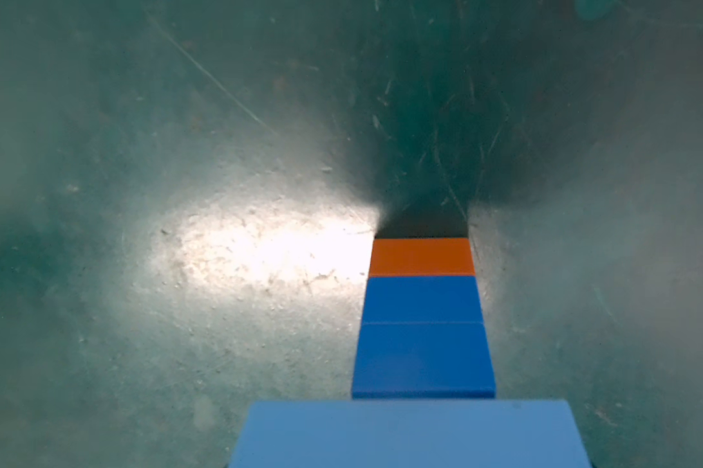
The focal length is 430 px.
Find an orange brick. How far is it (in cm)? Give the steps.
Location: (398, 254)
Endpoints: (371, 257), (471, 256)
Size in pixels = √((471 − 371)² + (257 − 256)²) = 100 px
Real size ≈ 3.1 cm
Depth = focal length × real size ÷ size in pixels = 430 × 3.1 ÷ 100 = 13.3 cm
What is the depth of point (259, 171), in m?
0.14
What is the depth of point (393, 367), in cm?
9.9
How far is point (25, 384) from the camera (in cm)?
18.3
